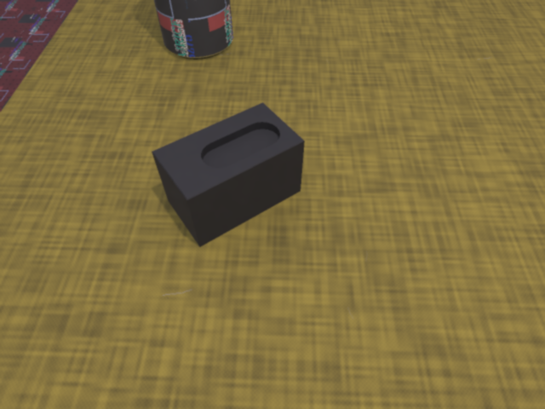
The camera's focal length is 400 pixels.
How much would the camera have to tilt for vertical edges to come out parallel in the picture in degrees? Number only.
52
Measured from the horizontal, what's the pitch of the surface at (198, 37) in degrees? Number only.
90
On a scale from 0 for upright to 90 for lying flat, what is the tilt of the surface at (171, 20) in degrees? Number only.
0
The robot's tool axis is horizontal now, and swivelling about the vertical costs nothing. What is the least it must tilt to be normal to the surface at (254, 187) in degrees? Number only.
0
